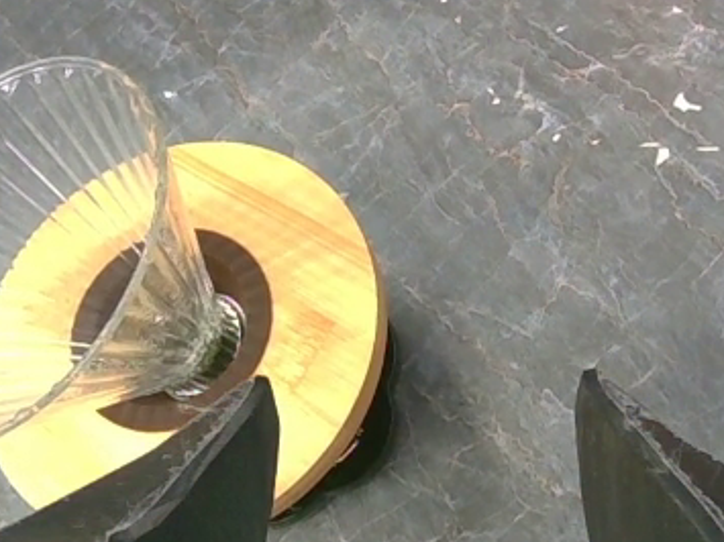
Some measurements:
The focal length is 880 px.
1. how far apart pixel [200, 345] and pixel [359, 7]
Options: 364 mm | 225 mm
225 mm
2. how far apart pixel [315, 451] and pixel [474, 223]
Options: 320 mm | 148 mm
148 mm
3. how far apart pixel [233, 253] and pixel [245, 337]
Options: 27 mm | 50 mm
27 mm
4. So how far away from us is pixel [315, 451] in this picture?
Options: 226 mm | 130 mm | 75 mm | 393 mm
226 mm
5. For this image, determine the depth of pixel [429, 386].
Options: 616 mm | 324 mm | 1172 mm
324 mm
6. Which is the more distant of pixel [359, 7] and pixel [245, 337]?
Options: pixel [245, 337] | pixel [359, 7]
pixel [359, 7]
